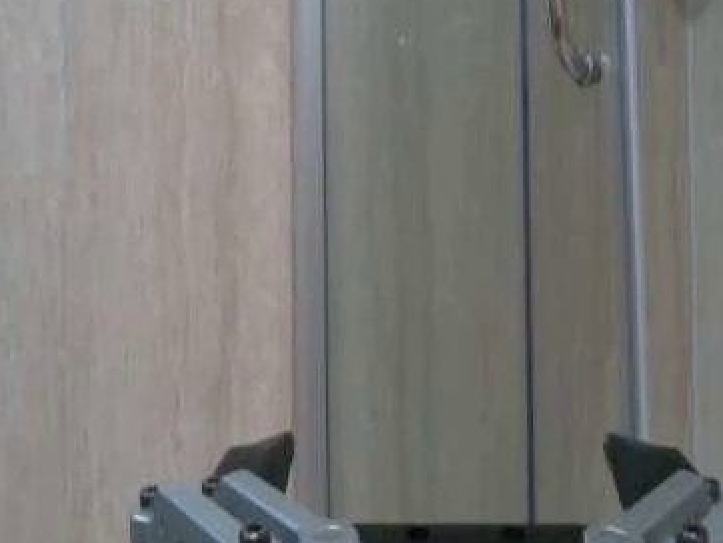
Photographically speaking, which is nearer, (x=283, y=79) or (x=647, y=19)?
(x=283, y=79)

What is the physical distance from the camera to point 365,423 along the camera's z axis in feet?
2.383

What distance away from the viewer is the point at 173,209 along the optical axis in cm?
76.3

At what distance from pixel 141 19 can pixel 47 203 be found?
0.182 metres

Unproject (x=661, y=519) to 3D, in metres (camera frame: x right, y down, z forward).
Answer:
(0.072, 0.044, 0.151)

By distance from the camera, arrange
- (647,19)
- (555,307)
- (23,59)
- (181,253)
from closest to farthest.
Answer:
1. (555,307)
2. (23,59)
3. (181,253)
4. (647,19)

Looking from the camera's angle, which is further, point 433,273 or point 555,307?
point 433,273

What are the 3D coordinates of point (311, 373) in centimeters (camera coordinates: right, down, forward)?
(-5.7, 9.3, 80.6)

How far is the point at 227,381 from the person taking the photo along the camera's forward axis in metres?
0.792

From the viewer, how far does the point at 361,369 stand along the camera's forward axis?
2.415 ft

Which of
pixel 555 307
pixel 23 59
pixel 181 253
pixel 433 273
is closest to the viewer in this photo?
pixel 555 307

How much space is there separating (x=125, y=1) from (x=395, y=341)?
410 millimetres

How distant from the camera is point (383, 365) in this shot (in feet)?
2.287

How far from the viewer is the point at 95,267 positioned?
0.725m

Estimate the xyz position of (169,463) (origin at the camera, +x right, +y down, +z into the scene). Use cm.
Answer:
(-21.3, 16.2, 76.2)

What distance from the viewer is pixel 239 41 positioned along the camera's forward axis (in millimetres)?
798

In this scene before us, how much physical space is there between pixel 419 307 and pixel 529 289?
0.512 feet

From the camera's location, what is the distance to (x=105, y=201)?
2.392ft

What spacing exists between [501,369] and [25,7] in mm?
553

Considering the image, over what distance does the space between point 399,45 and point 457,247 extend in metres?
0.183

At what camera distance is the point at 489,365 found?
555mm

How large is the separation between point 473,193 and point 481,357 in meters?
0.109

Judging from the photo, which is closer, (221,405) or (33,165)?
(33,165)
